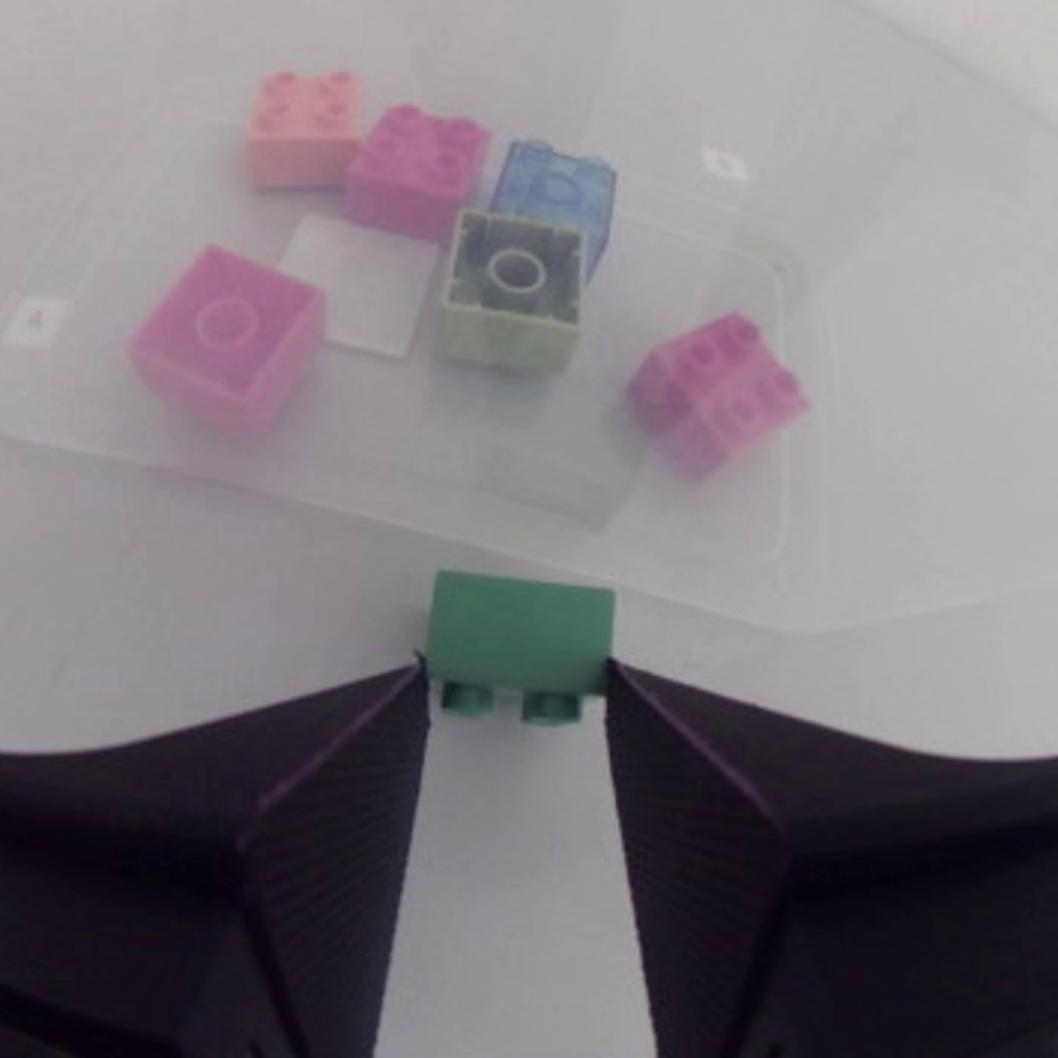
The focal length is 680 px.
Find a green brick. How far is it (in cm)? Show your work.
Pixel: (518, 635)
Opposite edges: (427, 639), (608, 660)
Span in pixels = sqrt((608 - 427)**2 + (660 - 639)**2) = 182 px
Actual span ~ 3.1 cm
Depth = focal length * actual span / span in pixels = 680 * 3.1 / 182 = 11.6 cm
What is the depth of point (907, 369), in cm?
20.7
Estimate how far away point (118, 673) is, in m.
0.122
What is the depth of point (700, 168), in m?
0.217
